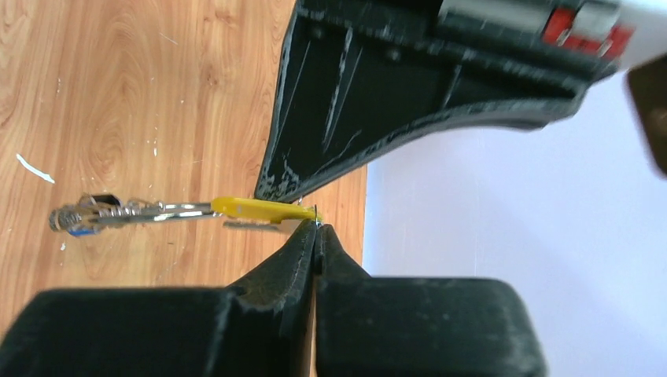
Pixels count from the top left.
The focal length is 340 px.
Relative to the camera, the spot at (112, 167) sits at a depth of 13 inches.
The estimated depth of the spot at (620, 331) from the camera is 21 inches.
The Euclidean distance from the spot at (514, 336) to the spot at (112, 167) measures 15 inches.
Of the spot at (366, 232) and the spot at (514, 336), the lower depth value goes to the spot at (514, 336).
